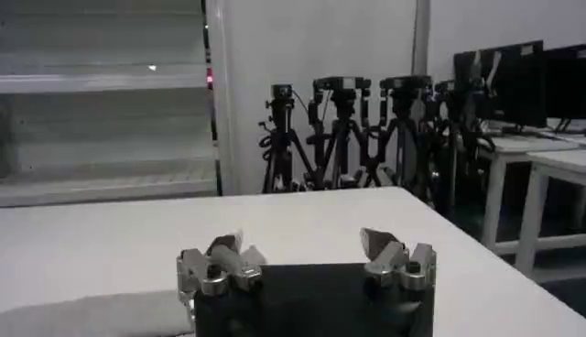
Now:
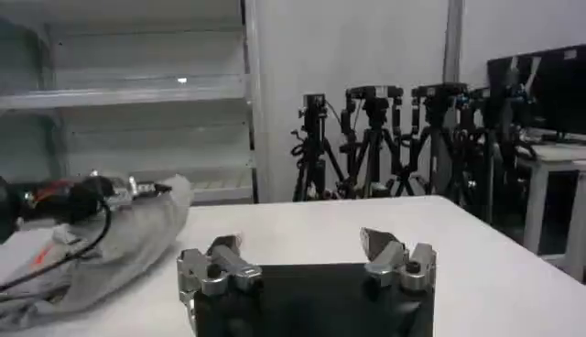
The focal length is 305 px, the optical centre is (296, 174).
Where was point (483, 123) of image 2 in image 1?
[448, 115]
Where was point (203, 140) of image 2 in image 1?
[167, 131]
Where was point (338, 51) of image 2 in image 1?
[307, 41]
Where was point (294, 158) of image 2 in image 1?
[260, 150]
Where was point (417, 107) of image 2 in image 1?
[385, 99]
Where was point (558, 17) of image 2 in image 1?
[517, 15]
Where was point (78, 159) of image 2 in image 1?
[28, 150]
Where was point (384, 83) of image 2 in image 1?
[351, 75]
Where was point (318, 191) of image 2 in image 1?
[285, 183]
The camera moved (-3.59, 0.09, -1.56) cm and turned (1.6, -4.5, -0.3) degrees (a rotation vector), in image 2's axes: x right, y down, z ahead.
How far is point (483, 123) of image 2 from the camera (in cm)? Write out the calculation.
In image 1: (448, 115)
Lens distortion: small
Without the rotation = (448, 115) rotated by (-1.6, 4.5, 0.3) degrees = (479, 122)
Disparity in x = 479 − 483 = -4 px, too small to triangulate
Depth ≈ 134.4 cm
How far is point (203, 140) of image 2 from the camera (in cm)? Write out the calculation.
In image 1: (167, 131)
Lens distortion: small
Without the rotation = (167, 131) rotated by (-1.6, 4.5, 0.3) degrees = (195, 140)
Disparity in x = 195 − 203 = -8 px, too small to triangulate
Depth ≈ 145.2 cm
